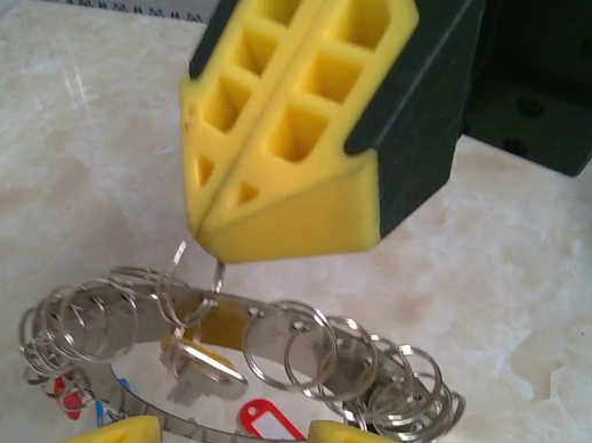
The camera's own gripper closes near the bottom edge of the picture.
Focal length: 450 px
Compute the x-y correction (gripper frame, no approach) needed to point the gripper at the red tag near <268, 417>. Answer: right by 20 mm, down by 114 mm
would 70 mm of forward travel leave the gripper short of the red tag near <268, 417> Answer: yep
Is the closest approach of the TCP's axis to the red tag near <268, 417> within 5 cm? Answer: nope
